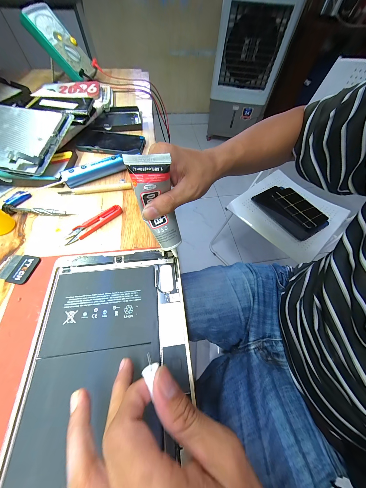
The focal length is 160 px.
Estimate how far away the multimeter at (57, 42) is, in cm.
50.6
